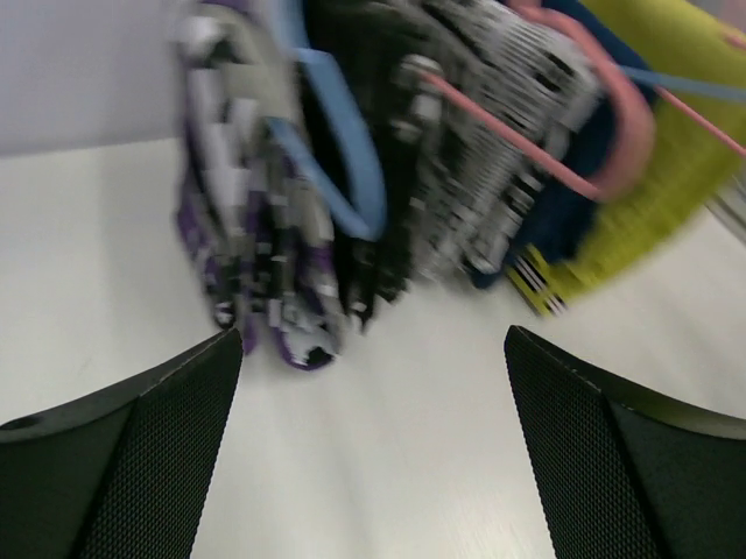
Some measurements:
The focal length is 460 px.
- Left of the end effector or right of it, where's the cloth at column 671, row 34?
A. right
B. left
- A
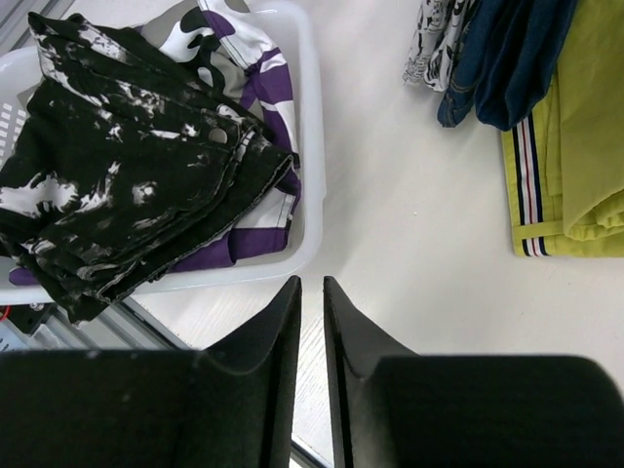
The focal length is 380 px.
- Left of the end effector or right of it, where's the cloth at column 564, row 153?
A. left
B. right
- B
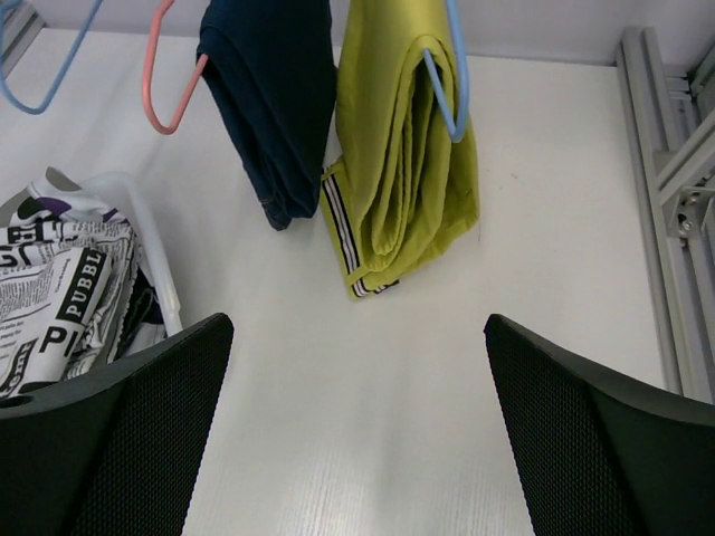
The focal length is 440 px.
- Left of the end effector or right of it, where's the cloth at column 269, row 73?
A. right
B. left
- B
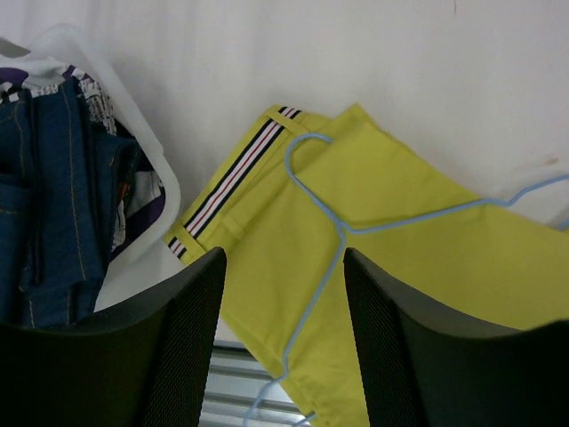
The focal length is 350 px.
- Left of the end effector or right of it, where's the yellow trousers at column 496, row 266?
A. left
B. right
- B
